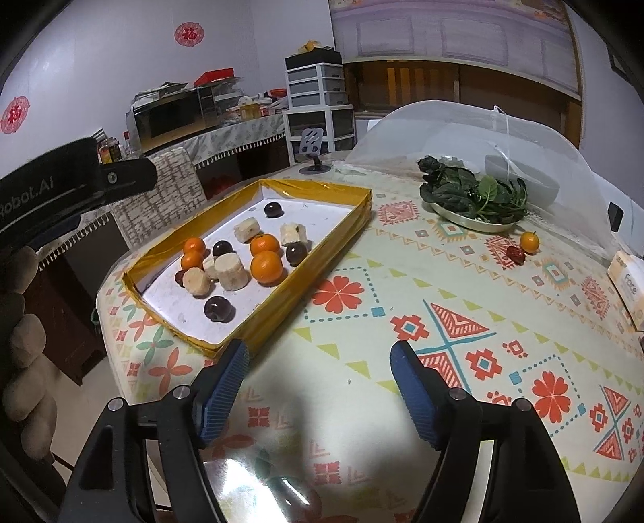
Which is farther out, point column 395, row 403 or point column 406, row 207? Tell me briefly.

Looks like point column 406, row 207.

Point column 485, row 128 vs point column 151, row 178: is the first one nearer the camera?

no

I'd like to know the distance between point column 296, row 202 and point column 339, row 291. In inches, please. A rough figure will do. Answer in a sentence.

I get 9 inches.

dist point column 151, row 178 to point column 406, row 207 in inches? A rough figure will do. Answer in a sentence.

That's roughly 15 inches.

